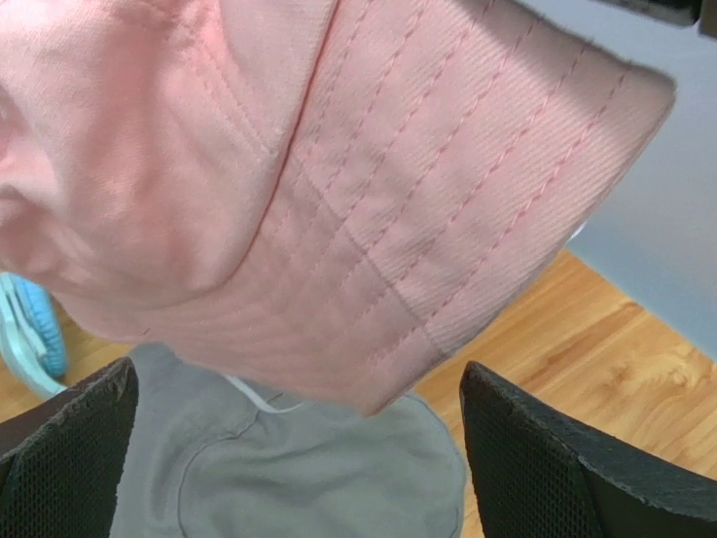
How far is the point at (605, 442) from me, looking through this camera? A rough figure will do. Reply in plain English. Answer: Roughly 101 mm.
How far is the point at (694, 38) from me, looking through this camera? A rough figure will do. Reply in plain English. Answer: Roughly 641 mm.
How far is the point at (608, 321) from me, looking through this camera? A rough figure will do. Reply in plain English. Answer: Roughly 733 mm.
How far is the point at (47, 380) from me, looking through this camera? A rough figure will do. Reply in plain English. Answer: Roughly 532 mm.
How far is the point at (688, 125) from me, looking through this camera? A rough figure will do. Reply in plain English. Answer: Roughly 679 mm.
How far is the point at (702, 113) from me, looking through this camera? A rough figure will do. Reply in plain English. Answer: Roughly 662 mm.
